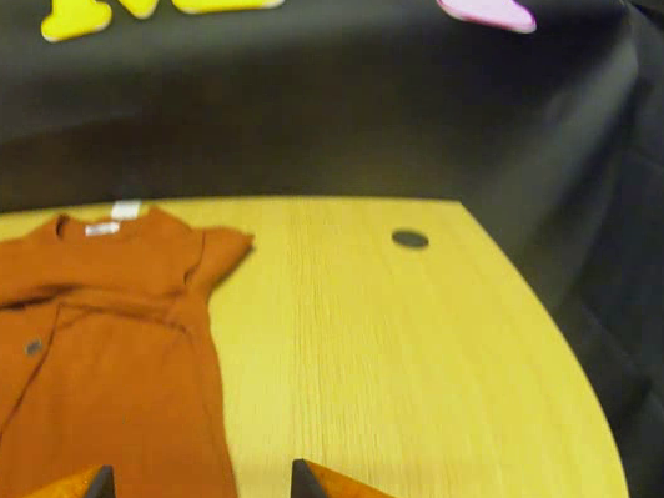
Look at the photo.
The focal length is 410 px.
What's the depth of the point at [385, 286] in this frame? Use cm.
around 47.5 centimeters
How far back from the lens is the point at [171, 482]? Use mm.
around 216 millimeters
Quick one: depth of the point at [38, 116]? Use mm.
around 469 millimeters
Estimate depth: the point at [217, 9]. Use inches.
around 17.3 inches
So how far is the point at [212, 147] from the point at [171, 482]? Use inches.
around 20.5 inches
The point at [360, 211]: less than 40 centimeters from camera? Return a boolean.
false
